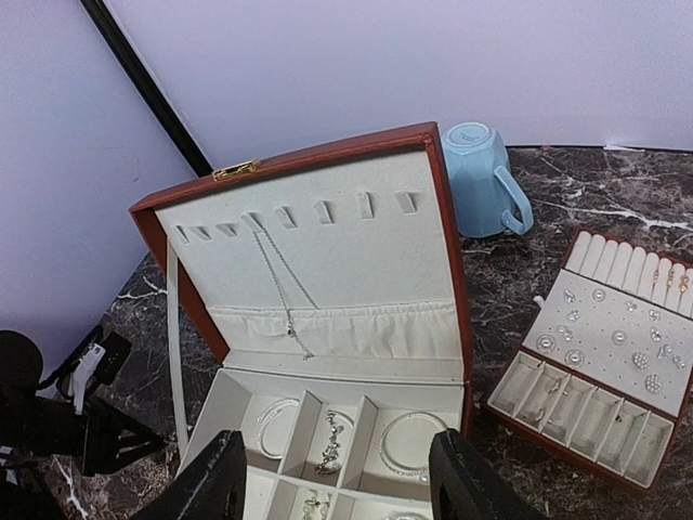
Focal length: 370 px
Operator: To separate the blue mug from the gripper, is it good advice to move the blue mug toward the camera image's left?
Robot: no
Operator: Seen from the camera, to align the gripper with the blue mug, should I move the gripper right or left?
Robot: right
